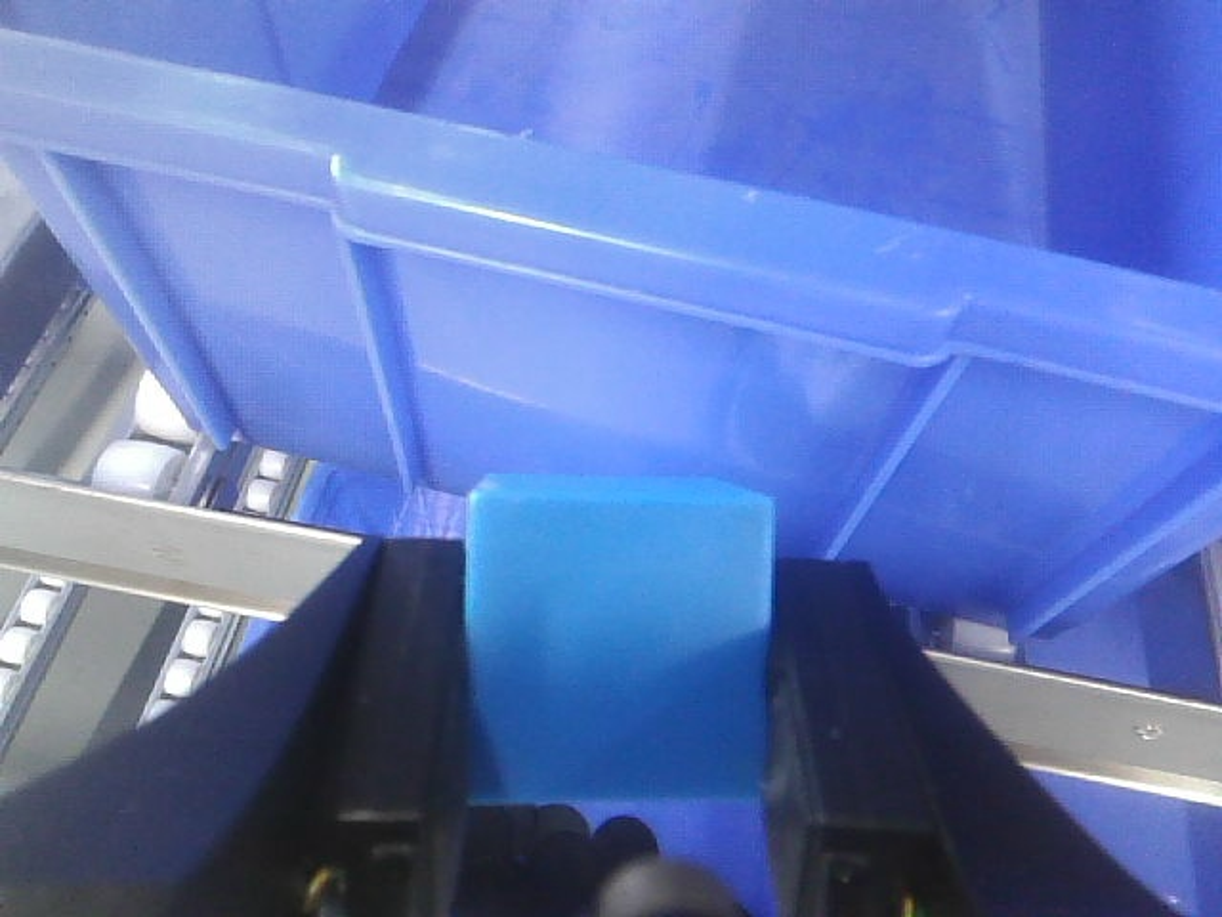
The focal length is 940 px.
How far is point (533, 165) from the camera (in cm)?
18.2
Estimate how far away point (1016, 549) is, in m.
0.26
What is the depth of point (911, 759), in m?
0.08
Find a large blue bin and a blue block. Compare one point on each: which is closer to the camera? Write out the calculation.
Large blue bin: pixel (631, 287), depth ≈ 18.2 cm
Blue block: pixel (621, 640), depth ≈ 10.1 cm
Depths: 10.1 < 18.2
Closer to the camera: blue block
